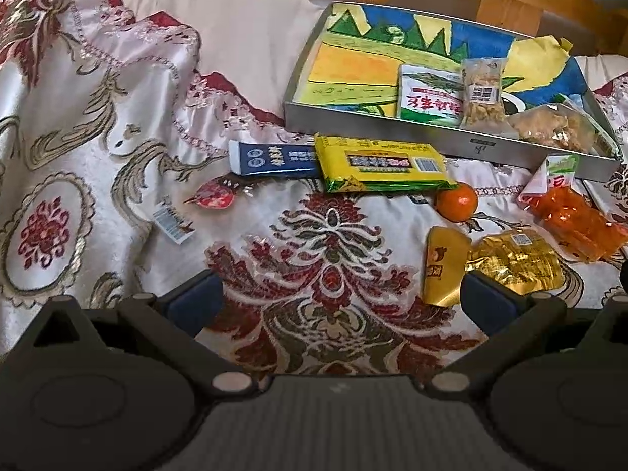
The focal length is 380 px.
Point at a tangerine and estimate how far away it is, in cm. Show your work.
Location: (457, 202)
Edge pixels: (452, 189), (463, 222)
Size in the image = sqrt((463 - 452)**2 + (222 - 189)**2) = 35 px
Physical size ~ 2.7 cm
Depth = focal length * physical size / size in the image = 380 * 2.7 / 35 = 29.3 cm
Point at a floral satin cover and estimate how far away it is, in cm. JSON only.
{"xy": [63, 136], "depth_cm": 20.4}
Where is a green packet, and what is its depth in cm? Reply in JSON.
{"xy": [433, 101], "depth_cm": 37.0}
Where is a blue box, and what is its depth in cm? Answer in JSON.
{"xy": [272, 158], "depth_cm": 27.7}
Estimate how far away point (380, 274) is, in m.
0.232
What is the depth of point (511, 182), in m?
0.321
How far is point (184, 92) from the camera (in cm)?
31.3
